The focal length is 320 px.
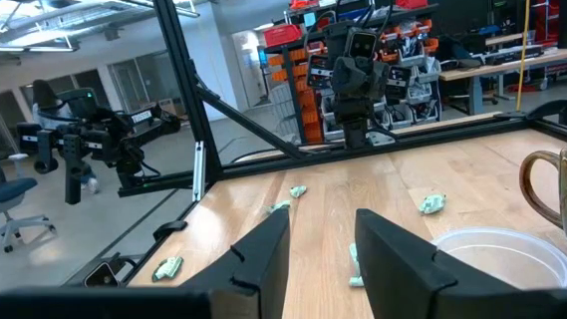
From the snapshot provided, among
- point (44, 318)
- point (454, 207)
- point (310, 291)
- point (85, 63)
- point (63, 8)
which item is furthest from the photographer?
point (85, 63)

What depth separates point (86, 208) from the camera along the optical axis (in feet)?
13.09

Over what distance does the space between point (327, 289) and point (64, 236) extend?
12.229ft

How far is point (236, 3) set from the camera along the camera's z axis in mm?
5255

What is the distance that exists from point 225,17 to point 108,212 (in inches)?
139.85

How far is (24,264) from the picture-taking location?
9.234 feet

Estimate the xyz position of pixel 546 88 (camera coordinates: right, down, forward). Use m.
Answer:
(3.565, -0.966, 4.227)

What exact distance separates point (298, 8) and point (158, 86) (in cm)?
298.7

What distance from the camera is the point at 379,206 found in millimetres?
497

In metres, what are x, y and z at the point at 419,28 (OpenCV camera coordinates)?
(1.200, -1.159, 2.815)

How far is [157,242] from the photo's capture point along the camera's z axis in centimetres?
56.5

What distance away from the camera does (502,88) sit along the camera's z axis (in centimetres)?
385.4

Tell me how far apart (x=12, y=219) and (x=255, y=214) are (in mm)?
4347

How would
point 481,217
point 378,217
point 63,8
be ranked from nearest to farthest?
point 378,217 → point 481,217 → point 63,8

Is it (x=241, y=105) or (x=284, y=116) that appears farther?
(x=241, y=105)

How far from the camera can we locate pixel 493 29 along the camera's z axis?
344.5cm

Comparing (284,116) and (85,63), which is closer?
(284,116)

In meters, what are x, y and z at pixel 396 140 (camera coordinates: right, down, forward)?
(0.265, -0.045, 0.746)

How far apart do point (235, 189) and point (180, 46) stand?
1.178 feet

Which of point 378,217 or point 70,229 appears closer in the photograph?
point 378,217

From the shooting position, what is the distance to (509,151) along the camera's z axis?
585 mm

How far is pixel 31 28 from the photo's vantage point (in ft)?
16.35

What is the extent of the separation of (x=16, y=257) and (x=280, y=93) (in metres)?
3.07
